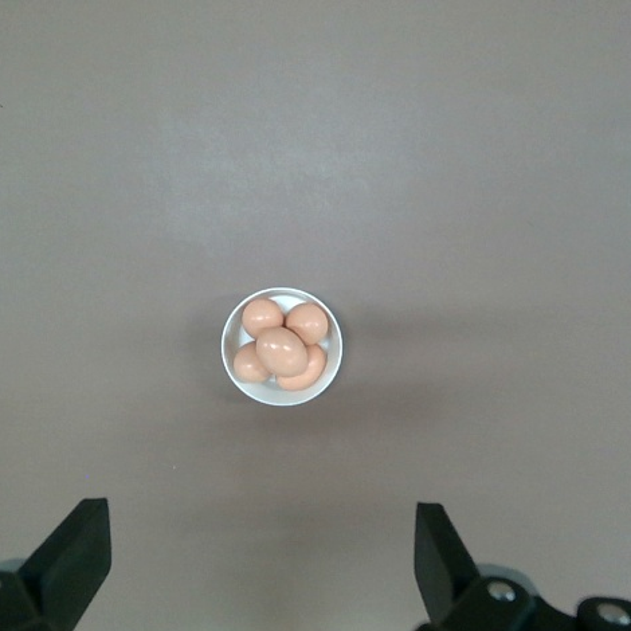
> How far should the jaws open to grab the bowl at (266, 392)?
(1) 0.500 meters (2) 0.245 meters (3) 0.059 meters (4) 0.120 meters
(4)
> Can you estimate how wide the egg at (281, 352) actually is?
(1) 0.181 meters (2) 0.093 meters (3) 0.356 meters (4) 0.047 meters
(4)
